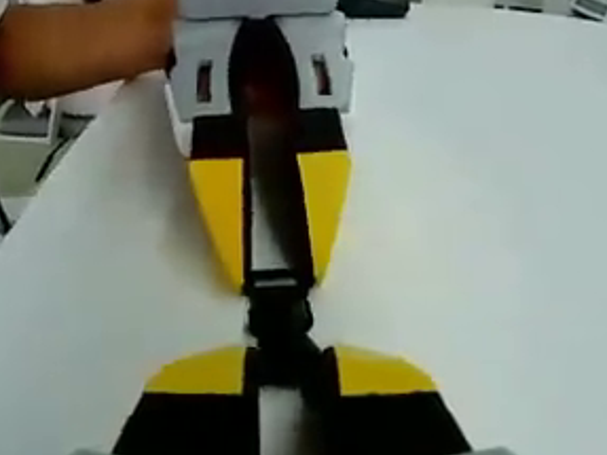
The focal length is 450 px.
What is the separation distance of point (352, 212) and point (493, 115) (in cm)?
15.2

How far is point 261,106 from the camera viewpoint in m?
0.22

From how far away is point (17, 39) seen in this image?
29.4 cm

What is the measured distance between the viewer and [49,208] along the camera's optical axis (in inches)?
7.89

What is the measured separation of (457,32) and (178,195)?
1.329 ft

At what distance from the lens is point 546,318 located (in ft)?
0.48

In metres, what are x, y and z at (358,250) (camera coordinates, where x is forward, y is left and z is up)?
(0.180, -0.022, -0.010)

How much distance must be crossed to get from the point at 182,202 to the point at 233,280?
6.7cm

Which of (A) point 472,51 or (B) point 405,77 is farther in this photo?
(A) point 472,51

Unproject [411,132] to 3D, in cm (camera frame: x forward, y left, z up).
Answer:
(26.1, -6.6, 5.7)

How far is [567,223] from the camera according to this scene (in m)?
0.19

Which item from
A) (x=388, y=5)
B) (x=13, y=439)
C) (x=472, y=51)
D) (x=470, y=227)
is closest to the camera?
(x=13, y=439)

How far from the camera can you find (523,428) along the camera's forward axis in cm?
11.3

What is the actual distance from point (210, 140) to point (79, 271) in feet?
0.25

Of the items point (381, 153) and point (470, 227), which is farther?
point (381, 153)

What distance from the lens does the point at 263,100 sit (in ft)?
0.72

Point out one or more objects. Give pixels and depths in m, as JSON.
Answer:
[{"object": "forearm", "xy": [64, 41], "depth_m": 0.302}, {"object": "buckle", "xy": [280, 320], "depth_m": 0.145}]

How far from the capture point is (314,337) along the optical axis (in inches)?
5.78
